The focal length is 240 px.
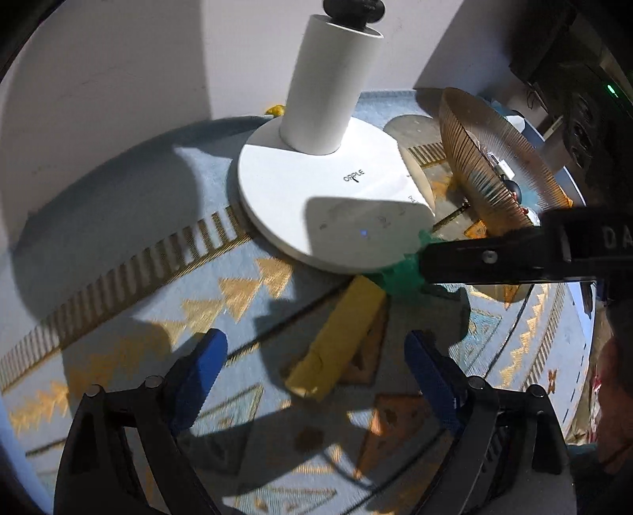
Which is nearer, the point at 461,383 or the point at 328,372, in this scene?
the point at 461,383

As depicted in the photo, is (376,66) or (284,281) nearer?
(284,281)

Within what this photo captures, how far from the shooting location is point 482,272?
0.08 metres

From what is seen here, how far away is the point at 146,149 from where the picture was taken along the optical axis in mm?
149

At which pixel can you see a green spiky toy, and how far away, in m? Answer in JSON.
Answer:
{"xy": [403, 273], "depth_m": 0.144}

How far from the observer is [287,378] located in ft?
0.39

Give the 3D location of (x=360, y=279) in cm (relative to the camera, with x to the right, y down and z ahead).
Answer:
(2.8, 0.9, 14.5)

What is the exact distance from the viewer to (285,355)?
0.420ft

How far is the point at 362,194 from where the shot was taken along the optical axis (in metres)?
0.16

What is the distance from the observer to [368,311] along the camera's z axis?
13.8cm

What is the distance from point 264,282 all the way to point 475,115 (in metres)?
0.38

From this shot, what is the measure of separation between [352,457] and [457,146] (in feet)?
0.80

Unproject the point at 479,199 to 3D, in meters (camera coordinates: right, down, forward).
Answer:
(0.141, -0.055, 0.167)

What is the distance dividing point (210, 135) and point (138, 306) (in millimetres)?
147

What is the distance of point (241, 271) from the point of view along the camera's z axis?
0.463ft

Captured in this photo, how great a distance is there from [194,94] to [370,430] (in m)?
0.26

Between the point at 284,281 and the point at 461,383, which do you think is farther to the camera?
the point at 284,281

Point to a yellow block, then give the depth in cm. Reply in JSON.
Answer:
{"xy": [338, 342], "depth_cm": 12.8}

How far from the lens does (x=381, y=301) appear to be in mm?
142
